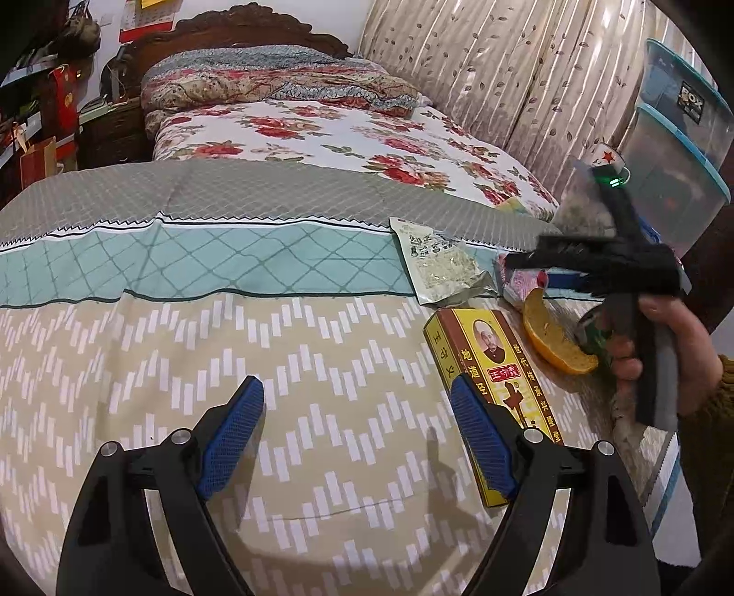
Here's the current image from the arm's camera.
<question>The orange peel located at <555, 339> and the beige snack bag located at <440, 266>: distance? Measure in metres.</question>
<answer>The distance is about 0.126m.</answer>
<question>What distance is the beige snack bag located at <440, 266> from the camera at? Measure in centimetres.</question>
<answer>Somewhere near 22.4cm.</answer>
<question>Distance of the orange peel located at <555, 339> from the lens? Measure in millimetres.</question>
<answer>Roughly 207mm.</answer>
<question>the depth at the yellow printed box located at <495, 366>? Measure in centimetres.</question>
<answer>I'd estimate 15.3cm.</answer>
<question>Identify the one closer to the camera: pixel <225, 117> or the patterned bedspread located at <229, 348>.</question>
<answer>The patterned bedspread located at <229, 348> is closer to the camera.</answer>
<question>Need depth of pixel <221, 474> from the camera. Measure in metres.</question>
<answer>I'd say 0.068m.</answer>
